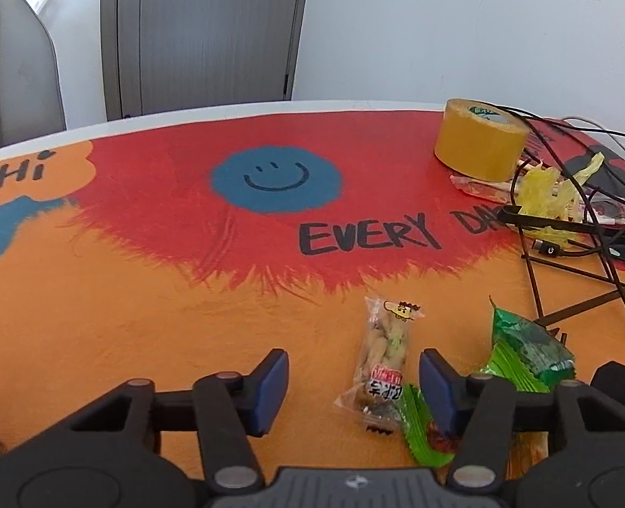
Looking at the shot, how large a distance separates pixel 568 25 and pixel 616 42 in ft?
0.362

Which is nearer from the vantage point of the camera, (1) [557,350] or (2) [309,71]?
(1) [557,350]

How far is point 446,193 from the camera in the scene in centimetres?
31.0

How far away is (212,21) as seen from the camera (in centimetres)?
150.8

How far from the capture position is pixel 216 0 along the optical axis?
1449mm

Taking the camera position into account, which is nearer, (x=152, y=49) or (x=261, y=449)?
(x=261, y=449)

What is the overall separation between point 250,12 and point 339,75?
0.556 metres

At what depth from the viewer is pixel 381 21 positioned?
109.3 cm

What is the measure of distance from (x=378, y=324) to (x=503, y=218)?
0.506 feet

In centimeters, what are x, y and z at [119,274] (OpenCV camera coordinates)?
(-10.9, 1.1, 21.1)

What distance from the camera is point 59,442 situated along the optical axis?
0.062 meters

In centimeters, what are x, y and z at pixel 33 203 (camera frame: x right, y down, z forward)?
(-20.9, -3.8, 24.8)

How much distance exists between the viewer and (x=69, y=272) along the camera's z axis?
8.13 inches

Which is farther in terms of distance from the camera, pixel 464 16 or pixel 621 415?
pixel 464 16

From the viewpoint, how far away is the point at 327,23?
1419 millimetres

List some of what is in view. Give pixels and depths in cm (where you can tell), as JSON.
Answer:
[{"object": "clear nut snack packet", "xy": [384, 357]}, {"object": "yellow tape roll", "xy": [480, 146], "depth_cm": 31.4}]

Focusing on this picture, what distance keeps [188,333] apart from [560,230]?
277mm

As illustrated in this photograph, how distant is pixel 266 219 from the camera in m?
0.259
